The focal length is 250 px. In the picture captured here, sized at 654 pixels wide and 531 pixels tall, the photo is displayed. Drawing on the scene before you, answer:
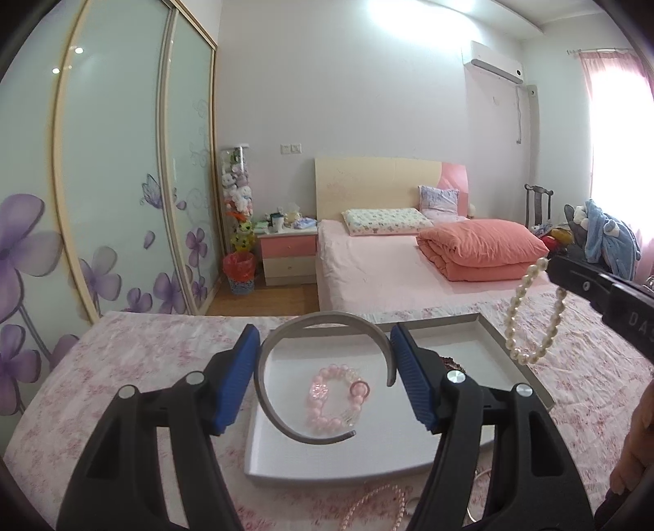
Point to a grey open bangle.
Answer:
(286,347)

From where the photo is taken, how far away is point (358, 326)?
126 millimetres

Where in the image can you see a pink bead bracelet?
[337, 398]

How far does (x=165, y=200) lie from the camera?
1.21m

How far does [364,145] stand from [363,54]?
92.7 centimetres

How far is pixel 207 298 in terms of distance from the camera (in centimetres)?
177.5

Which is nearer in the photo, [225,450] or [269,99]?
[225,450]

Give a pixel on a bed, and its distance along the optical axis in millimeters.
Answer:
(388, 266), 1334 millimeters

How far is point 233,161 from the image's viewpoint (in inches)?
71.35

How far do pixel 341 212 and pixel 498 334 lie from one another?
6.327ft

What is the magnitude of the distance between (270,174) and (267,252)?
2.289 ft

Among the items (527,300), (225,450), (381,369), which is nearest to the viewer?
(225,450)

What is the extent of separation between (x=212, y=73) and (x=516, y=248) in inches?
104.01

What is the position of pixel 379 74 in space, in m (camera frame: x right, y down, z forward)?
(0.485, -1.741, 1.750)

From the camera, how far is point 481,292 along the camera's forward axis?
3.423 ft

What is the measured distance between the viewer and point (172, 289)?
4.303 ft

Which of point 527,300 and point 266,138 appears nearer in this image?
point 527,300

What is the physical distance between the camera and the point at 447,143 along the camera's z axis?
2027 millimetres

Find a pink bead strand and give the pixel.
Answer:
(376, 507)

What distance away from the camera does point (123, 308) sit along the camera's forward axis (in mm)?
830

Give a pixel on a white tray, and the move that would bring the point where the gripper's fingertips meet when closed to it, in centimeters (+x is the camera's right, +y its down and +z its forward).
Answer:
(482,355), offset (22.6, 9.4, 16.4)

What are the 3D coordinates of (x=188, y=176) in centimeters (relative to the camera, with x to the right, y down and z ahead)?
(-95.7, -62.6, 148.3)
